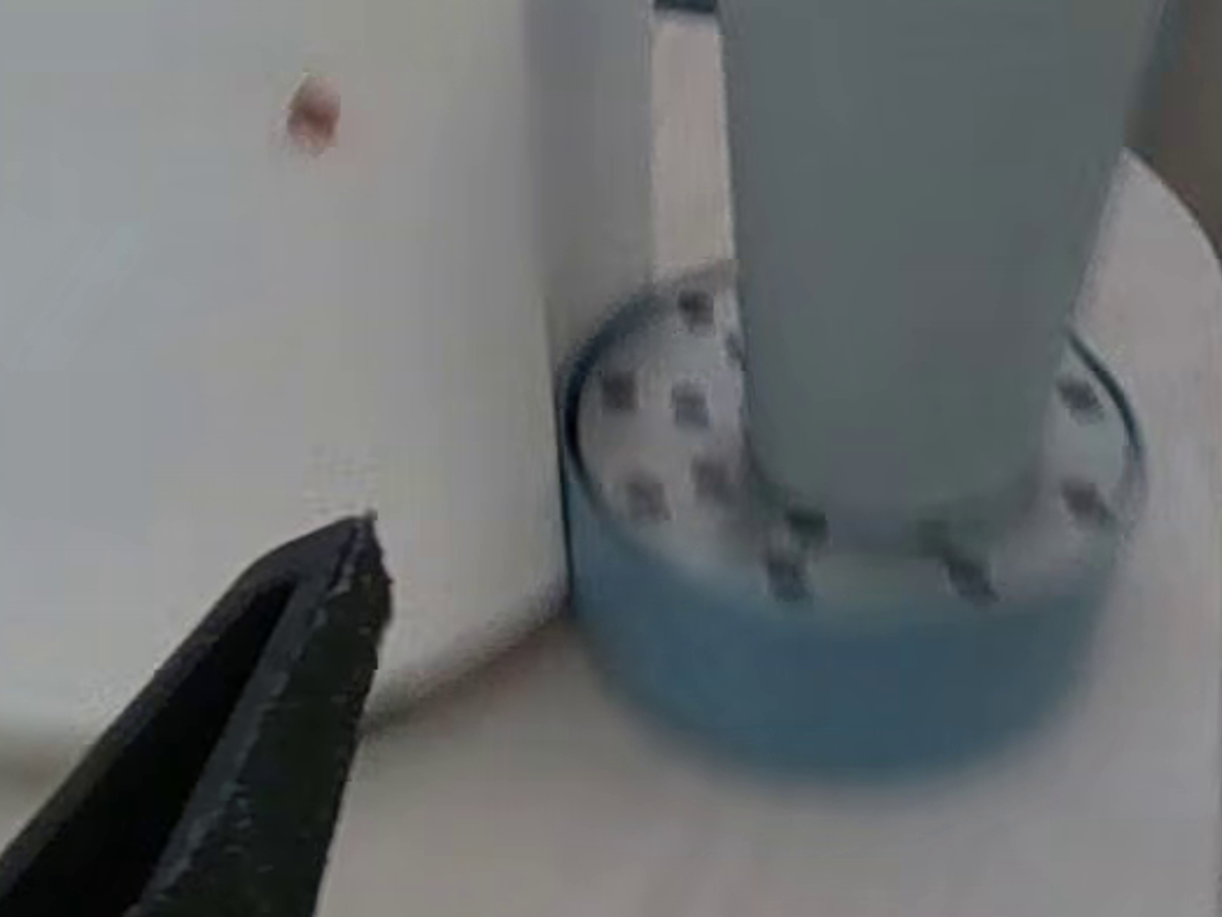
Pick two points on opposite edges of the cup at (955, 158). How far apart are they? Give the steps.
Real span ≈ 6.6 cm
Opposite edges: (733, 174), (1121, 147)
Span in the image = √((1121 - 733)² + (174 - 147)²) = 389 px
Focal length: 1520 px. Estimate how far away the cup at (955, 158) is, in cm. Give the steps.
Depth = focal length · real span / span in the image = 1520 · 6.6 / 389 = 25.8 cm
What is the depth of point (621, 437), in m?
0.32
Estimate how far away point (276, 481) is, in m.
0.27
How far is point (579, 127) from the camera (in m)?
0.28
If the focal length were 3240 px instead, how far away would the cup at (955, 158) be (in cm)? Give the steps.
Depth = focal length · real span / span in the image = 3240 · 6.6 / 389 = 55.0 cm
